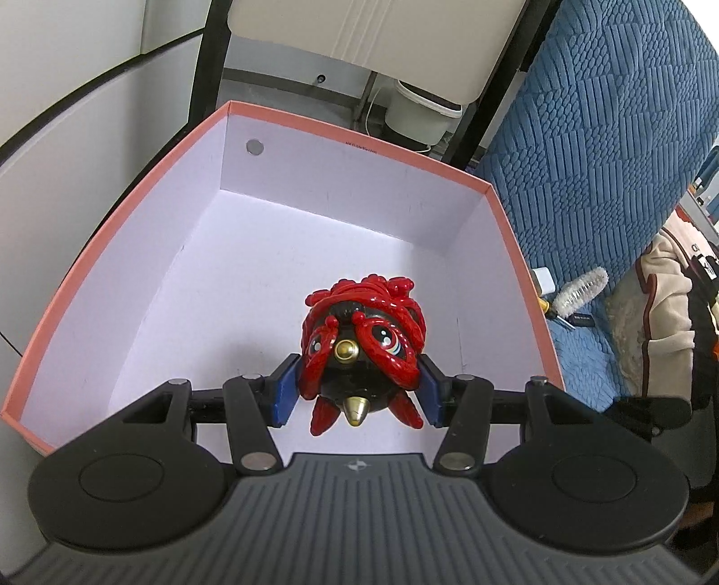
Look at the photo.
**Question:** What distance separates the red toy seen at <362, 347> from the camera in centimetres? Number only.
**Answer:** 12.2

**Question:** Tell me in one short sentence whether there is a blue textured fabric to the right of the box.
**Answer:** Yes, a blue textured fabric is to the right of the box.

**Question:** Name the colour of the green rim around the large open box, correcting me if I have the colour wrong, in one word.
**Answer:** Pink

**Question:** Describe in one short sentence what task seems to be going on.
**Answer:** The gripper seems to be picking up a shiny red and black figure from the open box or placing it there.

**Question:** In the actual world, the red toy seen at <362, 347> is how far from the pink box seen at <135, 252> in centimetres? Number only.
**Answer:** 17.3

